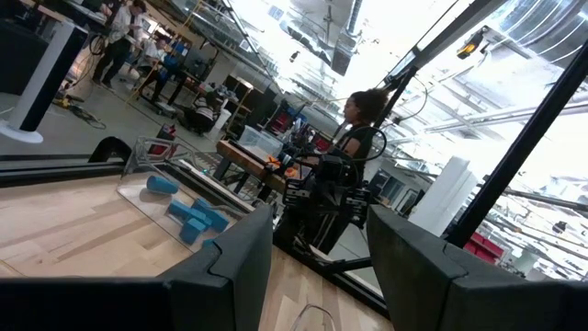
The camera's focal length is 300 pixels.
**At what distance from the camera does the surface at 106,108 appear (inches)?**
Approximately 157.1 in.

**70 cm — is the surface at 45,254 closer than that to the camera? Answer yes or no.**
Yes.

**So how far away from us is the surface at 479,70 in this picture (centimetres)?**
Approximately 356.9 cm.

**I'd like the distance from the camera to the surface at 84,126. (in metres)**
Approximately 3.050 m.

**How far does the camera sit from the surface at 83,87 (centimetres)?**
Approximately 389.8 cm.

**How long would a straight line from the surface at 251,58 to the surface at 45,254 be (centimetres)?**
Approximately 530.6 cm.

